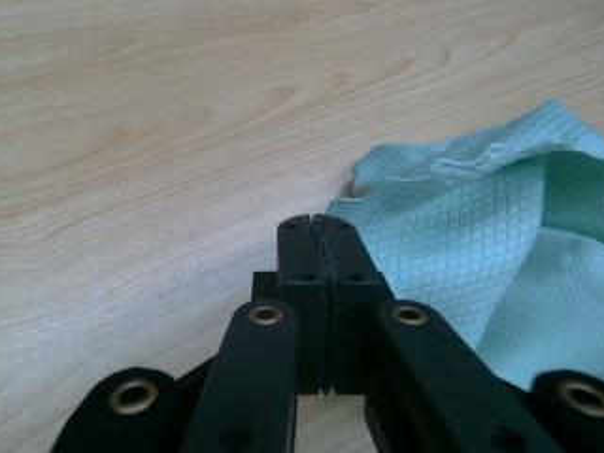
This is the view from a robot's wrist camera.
Which is the far one, the point at (x=174, y=363) or the point at (x=157, y=51)? -> the point at (x=157, y=51)
Would you say the point at (x=410, y=121) lies more than 50 cm from where the camera is? Reply YES or NO. -> NO
What's farther from the viewpoint: the point at (x=435, y=287) or the point at (x=246, y=206)? -> the point at (x=246, y=206)
What's the camera's distance to the point at (x=134, y=117)? In cm, please. -> 19.3 cm
Find the depth of the point at (x=78, y=63). In cm, please. -> 20.3 cm
How far do you reckon the point at (x=435, y=287) is from the point at (x=246, y=206)? In cm, please. -> 8.4 cm
